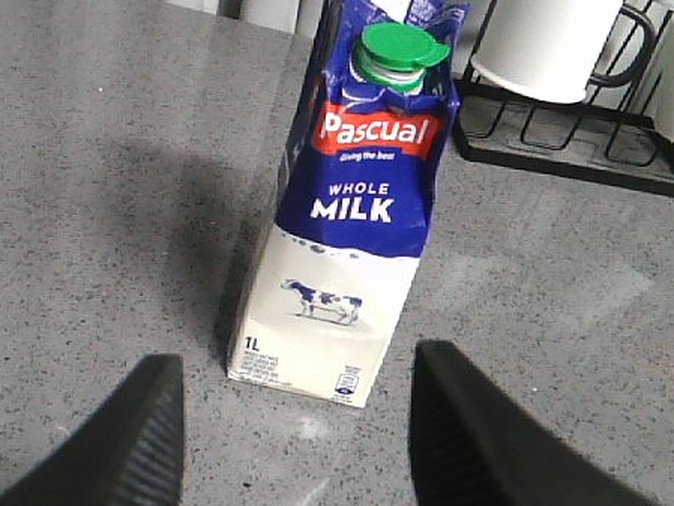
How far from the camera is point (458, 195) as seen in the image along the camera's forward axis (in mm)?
588

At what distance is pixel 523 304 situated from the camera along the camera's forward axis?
1.639ft

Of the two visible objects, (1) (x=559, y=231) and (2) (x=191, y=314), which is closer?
(2) (x=191, y=314)

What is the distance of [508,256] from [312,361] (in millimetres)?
222

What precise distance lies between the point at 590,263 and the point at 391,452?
25.6 cm

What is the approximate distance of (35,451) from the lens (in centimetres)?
33.1

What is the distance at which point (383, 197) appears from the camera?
12.30 inches

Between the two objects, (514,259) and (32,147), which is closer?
(32,147)

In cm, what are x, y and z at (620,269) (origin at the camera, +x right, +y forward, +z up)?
(21.2, 56.1, -1.2)

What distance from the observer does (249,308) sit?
1.158 ft

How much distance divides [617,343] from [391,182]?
25.8 cm

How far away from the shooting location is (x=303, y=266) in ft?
1.072

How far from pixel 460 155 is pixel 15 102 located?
1.182 feet

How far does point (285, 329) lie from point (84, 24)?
431 mm

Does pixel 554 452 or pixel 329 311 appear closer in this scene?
pixel 554 452

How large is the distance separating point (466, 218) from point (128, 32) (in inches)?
13.87

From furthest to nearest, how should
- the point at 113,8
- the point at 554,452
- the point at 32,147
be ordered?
the point at 113,8 → the point at 32,147 → the point at 554,452

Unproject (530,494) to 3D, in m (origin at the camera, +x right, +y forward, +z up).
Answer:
(0.019, 0.077, -0.024)

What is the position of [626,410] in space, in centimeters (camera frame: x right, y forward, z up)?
(17.0, 44.6, -9.2)

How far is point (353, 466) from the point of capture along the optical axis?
36.8cm

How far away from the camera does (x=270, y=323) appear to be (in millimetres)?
357

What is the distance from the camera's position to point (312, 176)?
0.296 meters

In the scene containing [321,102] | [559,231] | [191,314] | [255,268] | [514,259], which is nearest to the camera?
[321,102]
